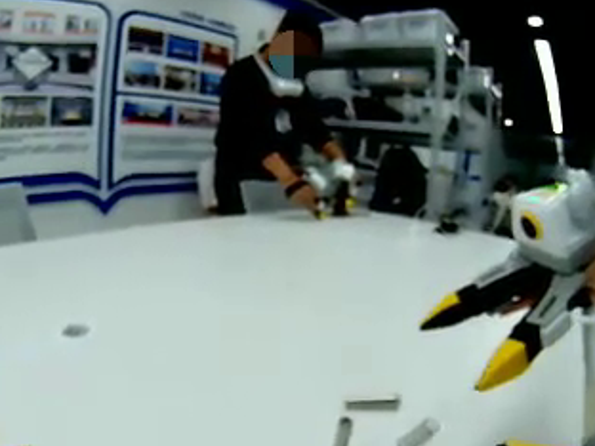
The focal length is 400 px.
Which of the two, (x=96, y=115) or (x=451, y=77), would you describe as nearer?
(x=96, y=115)

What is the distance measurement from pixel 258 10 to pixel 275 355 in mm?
3026

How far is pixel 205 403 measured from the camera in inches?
14.69

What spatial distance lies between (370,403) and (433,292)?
0.453 metres

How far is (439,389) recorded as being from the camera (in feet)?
1.413

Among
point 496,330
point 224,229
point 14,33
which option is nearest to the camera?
point 496,330

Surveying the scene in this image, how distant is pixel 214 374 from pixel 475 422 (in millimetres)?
298

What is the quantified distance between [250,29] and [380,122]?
4.282 ft

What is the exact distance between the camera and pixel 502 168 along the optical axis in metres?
4.615

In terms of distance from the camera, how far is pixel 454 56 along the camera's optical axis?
2.461 metres

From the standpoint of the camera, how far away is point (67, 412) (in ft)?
1.029

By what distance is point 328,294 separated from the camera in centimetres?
73.5

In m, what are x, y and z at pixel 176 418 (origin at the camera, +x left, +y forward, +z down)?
(0.114, 0.340, 0.185)

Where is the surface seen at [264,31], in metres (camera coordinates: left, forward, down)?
(0.236, 2.962, -1.536)

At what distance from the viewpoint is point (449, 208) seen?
96.96 inches

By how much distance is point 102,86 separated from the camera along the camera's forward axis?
6.715 ft

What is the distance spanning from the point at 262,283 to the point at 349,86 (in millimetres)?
3374

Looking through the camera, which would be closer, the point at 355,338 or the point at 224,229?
the point at 355,338

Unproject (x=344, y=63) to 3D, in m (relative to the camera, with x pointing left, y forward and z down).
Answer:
(-0.391, 3.069, -1.285)

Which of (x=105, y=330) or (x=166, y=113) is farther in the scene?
(x=166, y=113)

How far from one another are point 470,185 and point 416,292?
2.530 meters

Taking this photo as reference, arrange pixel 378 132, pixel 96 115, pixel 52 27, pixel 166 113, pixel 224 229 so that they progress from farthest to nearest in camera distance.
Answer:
pixel 378 132 → pixel 166 113 → pixel 96 115 → pixel 52 27 → pixel 224 229

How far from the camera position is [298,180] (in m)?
1.528
